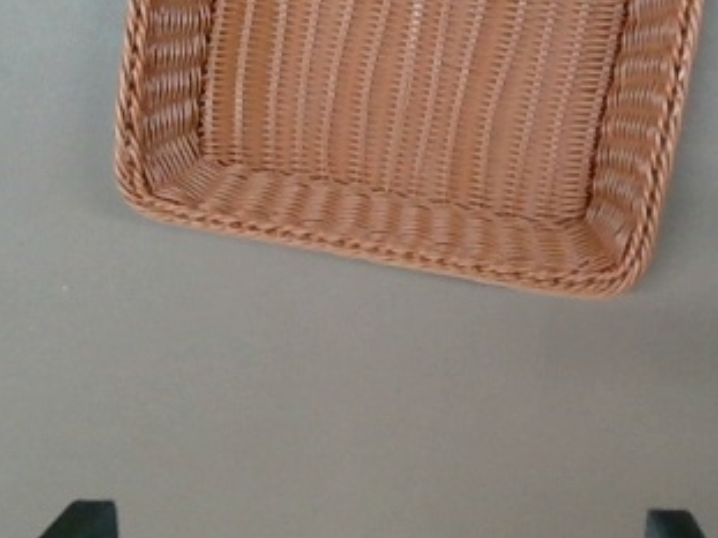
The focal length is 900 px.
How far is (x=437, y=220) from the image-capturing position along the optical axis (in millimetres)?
597

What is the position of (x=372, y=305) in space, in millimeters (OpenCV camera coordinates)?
(11, 26, 639)

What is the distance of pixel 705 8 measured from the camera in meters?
0.571

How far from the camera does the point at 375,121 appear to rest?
608 millimetres

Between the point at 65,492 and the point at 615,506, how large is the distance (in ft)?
1.336

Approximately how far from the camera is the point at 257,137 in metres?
0.620

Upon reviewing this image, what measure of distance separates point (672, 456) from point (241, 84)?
1.327 ft

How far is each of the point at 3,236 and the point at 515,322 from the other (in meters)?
0.369

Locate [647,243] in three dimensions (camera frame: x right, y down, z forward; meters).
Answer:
(0.181, -0.016, 0.546)

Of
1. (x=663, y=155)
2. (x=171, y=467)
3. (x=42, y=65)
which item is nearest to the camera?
(x=663, y=155)

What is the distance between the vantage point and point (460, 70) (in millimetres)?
593

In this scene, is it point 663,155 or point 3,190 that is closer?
point 663,155

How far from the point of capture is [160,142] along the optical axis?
599 mm

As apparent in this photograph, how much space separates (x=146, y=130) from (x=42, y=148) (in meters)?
0.101

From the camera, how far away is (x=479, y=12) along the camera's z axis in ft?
1.915

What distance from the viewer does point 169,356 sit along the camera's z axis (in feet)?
2.177

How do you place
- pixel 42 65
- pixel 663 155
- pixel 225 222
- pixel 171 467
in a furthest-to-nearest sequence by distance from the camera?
1. pixel 171 467
2. pixel 42 65
3. pixel 225 222
4. pixel 663 155

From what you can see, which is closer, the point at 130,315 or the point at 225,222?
the point at 225,222

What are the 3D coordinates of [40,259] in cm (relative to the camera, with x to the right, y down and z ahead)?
(-22.5, -0.8, 65.9)

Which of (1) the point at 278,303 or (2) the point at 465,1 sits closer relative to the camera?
(2) the point at 465,1

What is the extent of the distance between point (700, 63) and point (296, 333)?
1.107ft

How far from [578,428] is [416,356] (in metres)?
0.128

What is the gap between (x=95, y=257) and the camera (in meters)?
0.654
